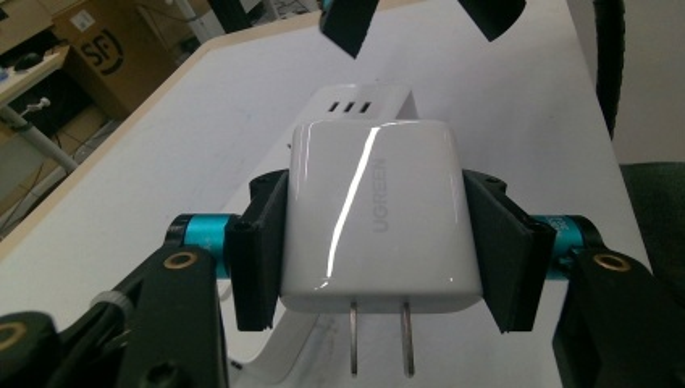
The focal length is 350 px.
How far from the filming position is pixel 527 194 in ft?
0.670

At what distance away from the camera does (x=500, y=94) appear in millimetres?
273

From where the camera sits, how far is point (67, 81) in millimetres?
2135

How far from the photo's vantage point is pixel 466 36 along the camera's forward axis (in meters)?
0.350

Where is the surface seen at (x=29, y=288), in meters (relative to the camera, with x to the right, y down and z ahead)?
(-0.263, 0.079, 0.293)

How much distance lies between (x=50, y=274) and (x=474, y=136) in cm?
36.4

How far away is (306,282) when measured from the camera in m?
0.075

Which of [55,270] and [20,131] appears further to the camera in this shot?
[20,131]

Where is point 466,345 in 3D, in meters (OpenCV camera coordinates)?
(0.057, 0.069, 0.161)

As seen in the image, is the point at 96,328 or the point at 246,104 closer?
the point at 96,328

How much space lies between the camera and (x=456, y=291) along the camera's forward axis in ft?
0.245

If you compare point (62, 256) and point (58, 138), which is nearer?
point (62, 256)

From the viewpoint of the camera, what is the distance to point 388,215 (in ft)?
0.266

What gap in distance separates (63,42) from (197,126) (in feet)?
7.533

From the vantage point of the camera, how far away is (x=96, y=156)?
464 mm

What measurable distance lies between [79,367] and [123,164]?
403mm

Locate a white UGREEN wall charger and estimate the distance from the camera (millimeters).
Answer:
(372, 210), 82 millimeters

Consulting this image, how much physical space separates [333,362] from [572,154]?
0.186 metres
